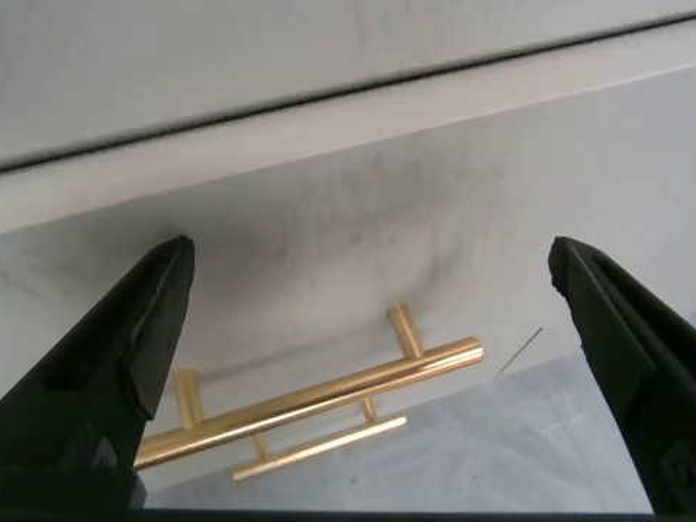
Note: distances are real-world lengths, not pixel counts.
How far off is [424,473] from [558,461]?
187mm

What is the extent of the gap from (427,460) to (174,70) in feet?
2.119

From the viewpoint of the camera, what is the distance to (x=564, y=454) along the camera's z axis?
659 mm

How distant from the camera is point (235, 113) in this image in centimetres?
13.4

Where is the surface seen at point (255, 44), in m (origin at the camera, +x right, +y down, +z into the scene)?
(-0.023, -0.054, 0.118)

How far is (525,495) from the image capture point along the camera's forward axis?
2.073 ft

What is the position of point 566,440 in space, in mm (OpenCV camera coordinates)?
(307, 252, 669)

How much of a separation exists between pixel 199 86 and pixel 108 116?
0.079ft

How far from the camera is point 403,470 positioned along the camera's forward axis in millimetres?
649

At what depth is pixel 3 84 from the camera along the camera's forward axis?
0.103 meters

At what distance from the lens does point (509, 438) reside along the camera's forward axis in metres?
0.670

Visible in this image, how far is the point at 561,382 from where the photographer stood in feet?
2.340

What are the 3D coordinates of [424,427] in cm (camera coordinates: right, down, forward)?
(10.8, 23.6, 67.6)

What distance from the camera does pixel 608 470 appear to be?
647 millimetres

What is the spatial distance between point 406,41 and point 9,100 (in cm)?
10.0

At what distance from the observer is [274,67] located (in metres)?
0.125
